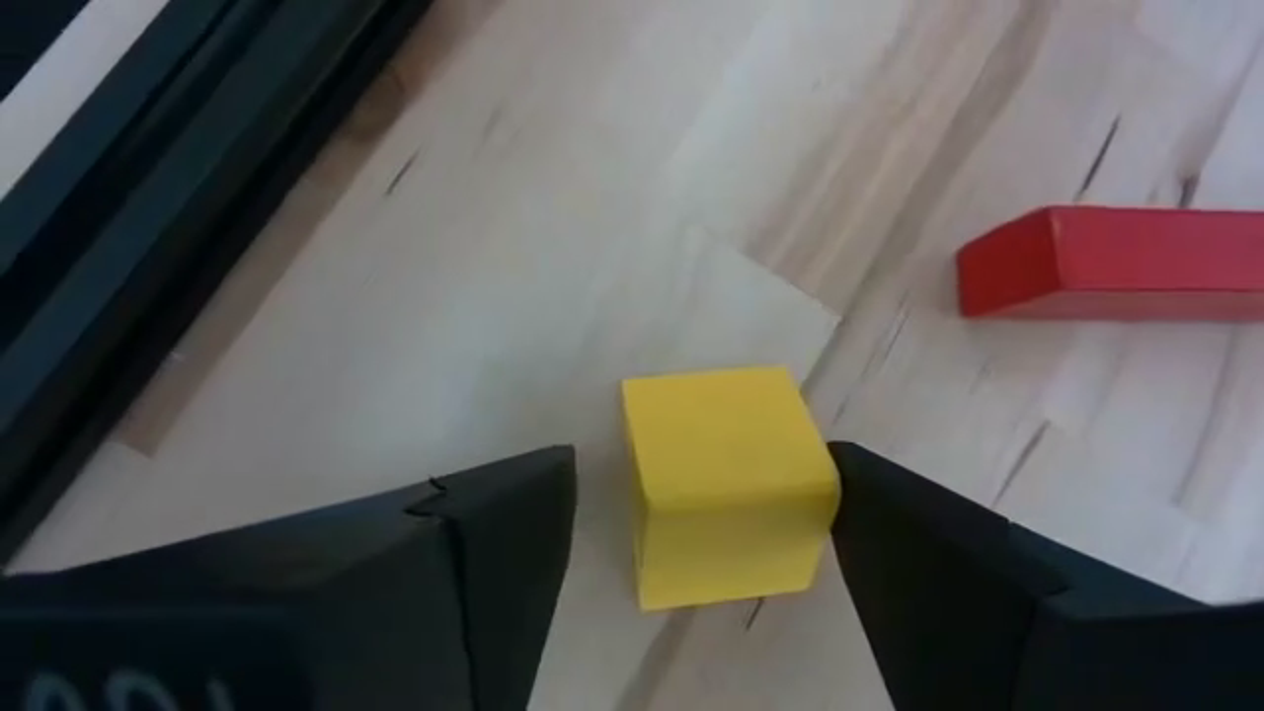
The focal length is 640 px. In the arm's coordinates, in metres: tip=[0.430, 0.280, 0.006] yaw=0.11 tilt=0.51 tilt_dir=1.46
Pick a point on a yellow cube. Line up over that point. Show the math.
Yellow cube: at (725, 480)
Spot straight below the gripper: (697, 473)
Gap right in the image ≈ 0.000 m
Gap up in the image ≈ -0.001 m
Image right, in the arm's axes = (cos(yaw), sin(yaw)) = (cos(0.11), sin(0.11)) = (0.994, 0.110)
Image up, in the arm's axes = (-sin(yaw), cos(yaw)) = (-0.110, 0.994)
Move = gap right × image right + gap up × image up = 0.000 × (0.994, 0.110) + (-0.001) × (-0.110, 0.994) = (0.000, -0.001) m
New position = tip + move = (0.430, 0.280) + (0.000, -0.001) = (0.430, 0.279) m
Distance to move = √(0.000² + (-0.001)²) = 0.001 m
Already lined up (within 0.02 m)? 0.001 < 0.02, so yes
